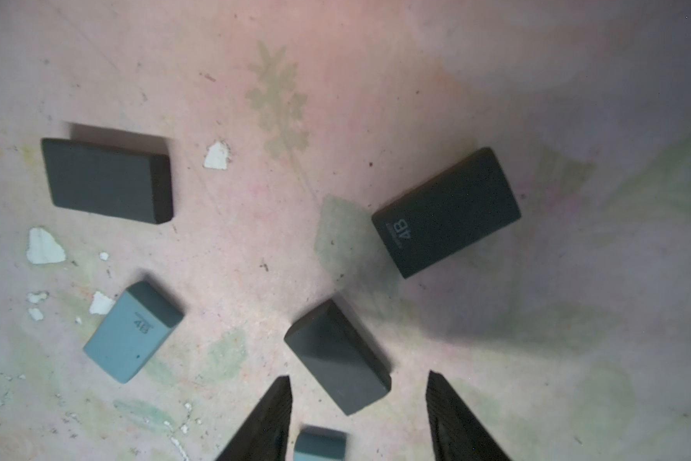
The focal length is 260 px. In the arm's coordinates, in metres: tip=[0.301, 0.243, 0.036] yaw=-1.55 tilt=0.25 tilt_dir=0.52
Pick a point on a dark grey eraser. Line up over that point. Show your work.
Dark grey eraser: pixel (337, 362)
Spot straight below the gripper: (357, 359)
Offset right in the picture: about -0.009 m
Offset up in the picture: about -0.002 m
Picture right, in the arm's axes = (cos(yaw), sin(yaw)) = (cos(-1.55), sin(-1.55)) = (0.021, -1.000)
Picture up, in the arm's axes = (-sin(yaw), cos(yaw)) = (1.000, 0.021)
Move = offset right * picture right + offset up * picture up = -0.009 * (0.021, -1.000) + (-0.002) * (1.000, 0.021) = (-0.002, 0.009) m
Target = tip + move = (0.301, 0.243) + (-0.002, 0.009) = (0.299, 0.252) m
Distance to move = sqrt((-0.002)^2 + 0.009^2) = 0.009 m
Lined up before the move (within 0.02 m)? 0.009 < 0.02, so yes
